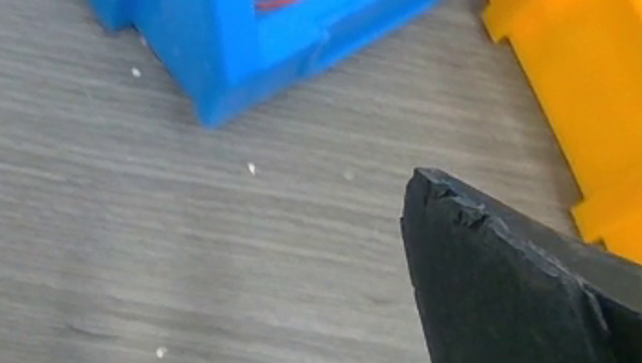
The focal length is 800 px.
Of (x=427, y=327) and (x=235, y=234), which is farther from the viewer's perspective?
(x=235, y=234)

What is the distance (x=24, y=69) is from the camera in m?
0.273

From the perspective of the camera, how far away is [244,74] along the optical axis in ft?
0.779

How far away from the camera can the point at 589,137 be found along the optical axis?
0.319 metres

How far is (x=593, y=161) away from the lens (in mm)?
320

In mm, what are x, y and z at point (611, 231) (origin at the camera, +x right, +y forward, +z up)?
(103, 314, -17)

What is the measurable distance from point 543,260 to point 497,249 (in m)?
0.012

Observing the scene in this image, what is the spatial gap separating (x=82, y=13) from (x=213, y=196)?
0.286ft

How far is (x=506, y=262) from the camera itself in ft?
0.370

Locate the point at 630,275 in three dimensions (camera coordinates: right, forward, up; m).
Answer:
(0.035, 0.102, -0.011)

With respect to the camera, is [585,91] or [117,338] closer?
[117,338]

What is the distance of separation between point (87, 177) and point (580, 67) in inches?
7.34

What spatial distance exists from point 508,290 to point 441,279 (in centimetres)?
2.6

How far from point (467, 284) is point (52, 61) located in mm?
201

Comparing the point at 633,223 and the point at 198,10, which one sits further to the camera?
the point at 633,223

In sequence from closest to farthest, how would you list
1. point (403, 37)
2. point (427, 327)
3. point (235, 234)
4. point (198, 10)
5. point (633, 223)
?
point (427, 327)
point (198, 10)
point (235, 234)
point (633, 223)
point (403, 37)

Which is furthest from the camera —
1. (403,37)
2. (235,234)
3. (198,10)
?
(403,37)

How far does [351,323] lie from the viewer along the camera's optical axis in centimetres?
27.8

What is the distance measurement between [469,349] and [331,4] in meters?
0.156

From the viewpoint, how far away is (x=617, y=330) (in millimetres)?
88

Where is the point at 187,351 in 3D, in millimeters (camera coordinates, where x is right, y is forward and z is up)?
(-43, 255, -53)

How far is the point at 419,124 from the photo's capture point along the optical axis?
319mm

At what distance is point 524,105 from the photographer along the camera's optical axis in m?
0.340
